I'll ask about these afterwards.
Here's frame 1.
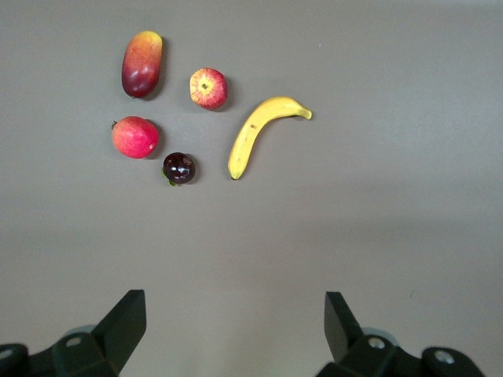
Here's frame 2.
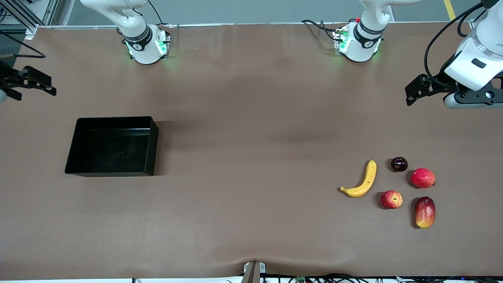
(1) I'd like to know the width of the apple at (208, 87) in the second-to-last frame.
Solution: 6.4 cm
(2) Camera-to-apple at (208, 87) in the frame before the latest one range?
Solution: 52.5 cm
